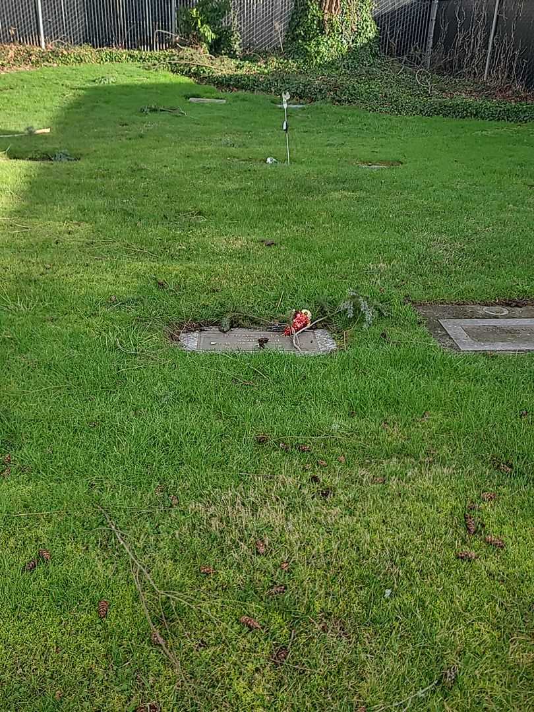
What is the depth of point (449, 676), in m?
1.698
